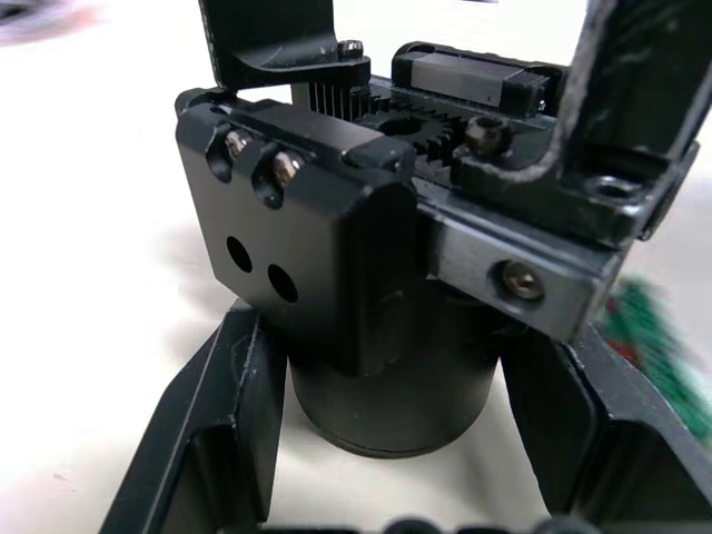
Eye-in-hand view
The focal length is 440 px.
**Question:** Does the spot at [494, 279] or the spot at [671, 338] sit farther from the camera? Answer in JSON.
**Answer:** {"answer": "spot at [671, 338]"}

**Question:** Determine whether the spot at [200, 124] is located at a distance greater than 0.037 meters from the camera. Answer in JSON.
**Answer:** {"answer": true}

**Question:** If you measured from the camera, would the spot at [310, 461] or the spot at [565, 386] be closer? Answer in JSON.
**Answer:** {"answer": "spot at [565, 386]"}

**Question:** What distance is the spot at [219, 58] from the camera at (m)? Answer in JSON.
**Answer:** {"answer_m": 0.071}

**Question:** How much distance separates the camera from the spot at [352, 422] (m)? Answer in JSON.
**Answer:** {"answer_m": 0.080}

